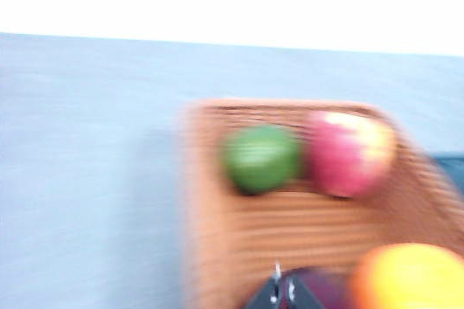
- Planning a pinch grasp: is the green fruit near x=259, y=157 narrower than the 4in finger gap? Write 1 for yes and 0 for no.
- 1
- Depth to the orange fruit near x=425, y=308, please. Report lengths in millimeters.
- About 213mm from the camera.
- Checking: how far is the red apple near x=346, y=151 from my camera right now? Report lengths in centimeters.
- Approximately 32.5cm.
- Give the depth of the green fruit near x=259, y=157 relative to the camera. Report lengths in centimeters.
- Maybe 32.3cm.
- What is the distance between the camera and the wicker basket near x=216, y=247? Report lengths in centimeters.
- The camera is 23.6cm from the wicker basket near x=216, y=247.
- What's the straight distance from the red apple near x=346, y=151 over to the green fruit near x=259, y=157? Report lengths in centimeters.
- That's roughly 7.1cm.
